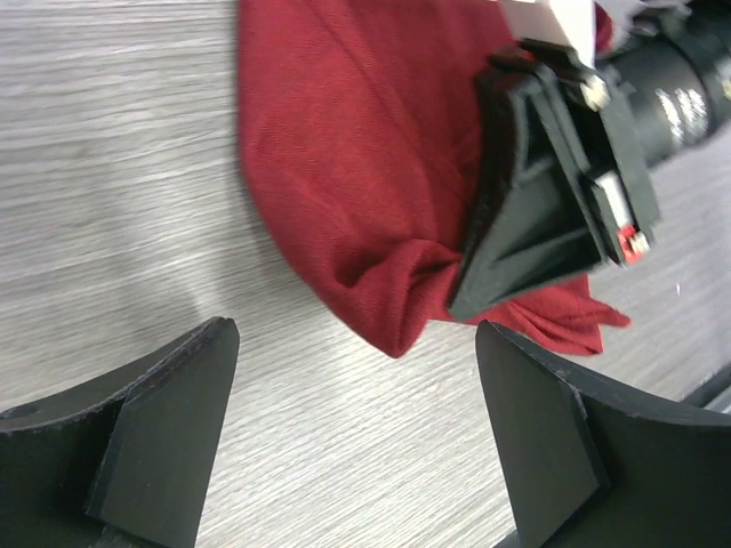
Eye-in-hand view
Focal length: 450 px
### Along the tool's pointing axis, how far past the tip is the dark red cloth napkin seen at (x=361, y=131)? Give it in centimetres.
12.1 cm.

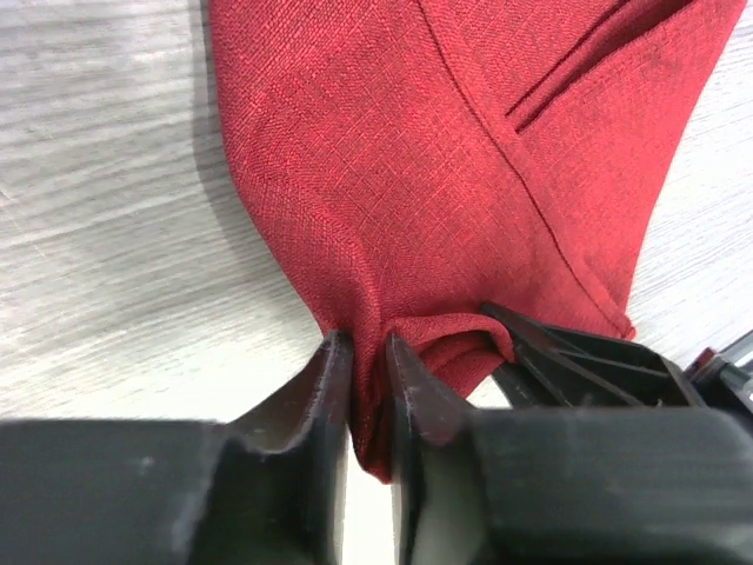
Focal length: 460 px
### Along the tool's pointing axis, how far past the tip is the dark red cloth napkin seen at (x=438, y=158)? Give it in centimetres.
6.6 cm.

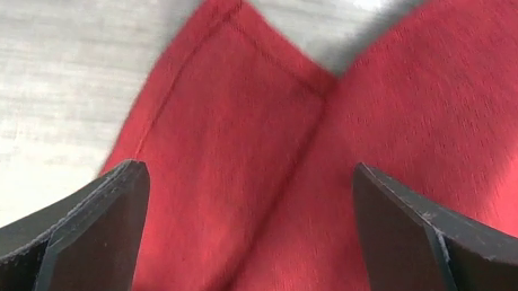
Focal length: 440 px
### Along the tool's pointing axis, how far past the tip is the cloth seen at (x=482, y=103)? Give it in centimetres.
2.0 cm.

